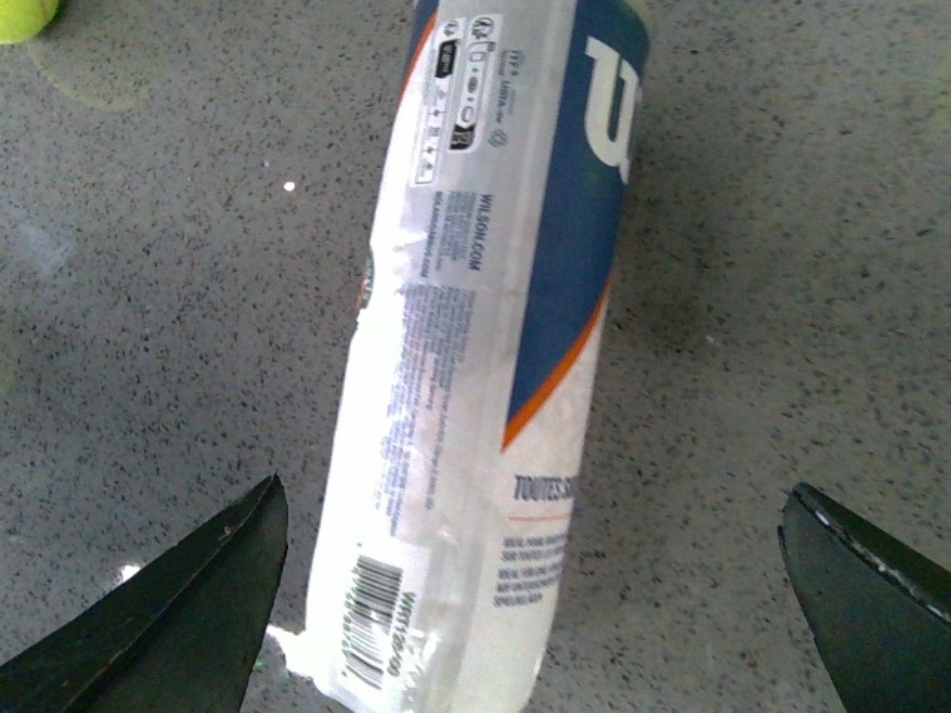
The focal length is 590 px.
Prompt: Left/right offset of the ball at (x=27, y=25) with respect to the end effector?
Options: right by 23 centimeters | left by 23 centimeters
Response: left by 23 centimeters

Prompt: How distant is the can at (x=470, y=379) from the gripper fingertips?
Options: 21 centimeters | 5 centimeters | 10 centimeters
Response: 5 centimeters

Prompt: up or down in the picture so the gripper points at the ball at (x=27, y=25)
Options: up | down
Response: up

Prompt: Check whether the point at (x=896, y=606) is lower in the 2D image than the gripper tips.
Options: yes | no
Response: yes

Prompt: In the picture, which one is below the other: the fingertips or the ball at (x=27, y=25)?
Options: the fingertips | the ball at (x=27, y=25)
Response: the fingertips

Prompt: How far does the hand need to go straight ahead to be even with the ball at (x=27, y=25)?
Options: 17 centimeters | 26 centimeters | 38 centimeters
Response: 26 centimeters

